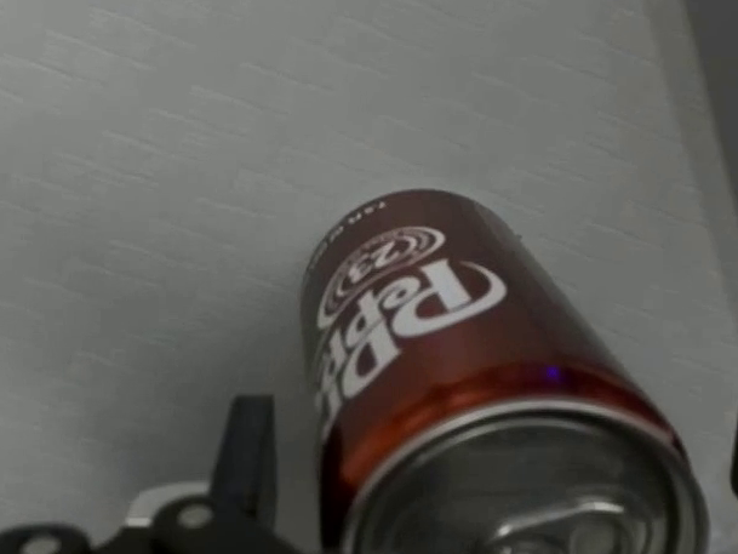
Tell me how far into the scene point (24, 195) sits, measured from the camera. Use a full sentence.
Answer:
In this image, the depth of point (24, 195) is roughly 204 millimetres.
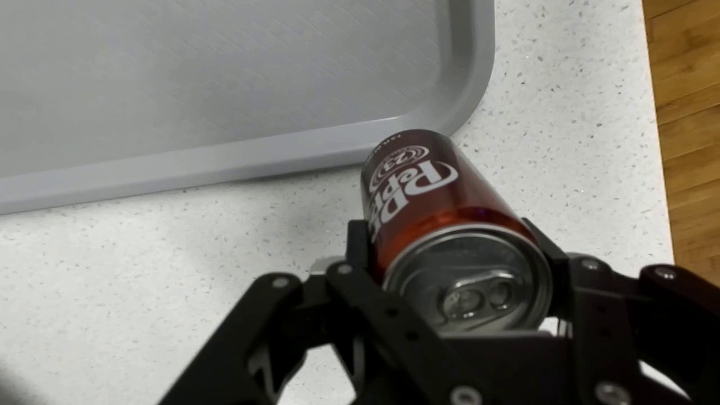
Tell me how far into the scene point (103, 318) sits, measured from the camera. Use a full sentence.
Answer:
In this image, the depth of point (103, 318) is roughly 336 millimetres.
